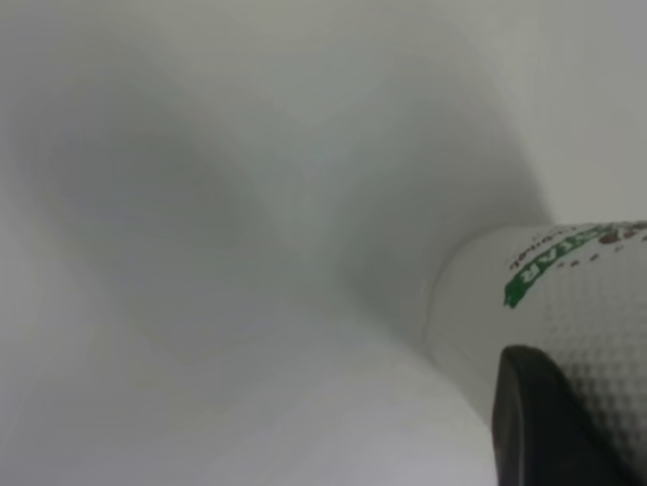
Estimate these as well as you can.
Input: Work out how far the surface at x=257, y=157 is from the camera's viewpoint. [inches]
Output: 8.1in
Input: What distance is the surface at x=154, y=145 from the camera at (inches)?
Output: 7.8in
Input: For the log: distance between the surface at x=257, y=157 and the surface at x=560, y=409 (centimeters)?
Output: 13.3cm
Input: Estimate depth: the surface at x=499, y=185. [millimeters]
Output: 224mm
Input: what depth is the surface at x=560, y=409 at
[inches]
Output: 3.9in
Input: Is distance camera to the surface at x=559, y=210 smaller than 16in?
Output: Yep
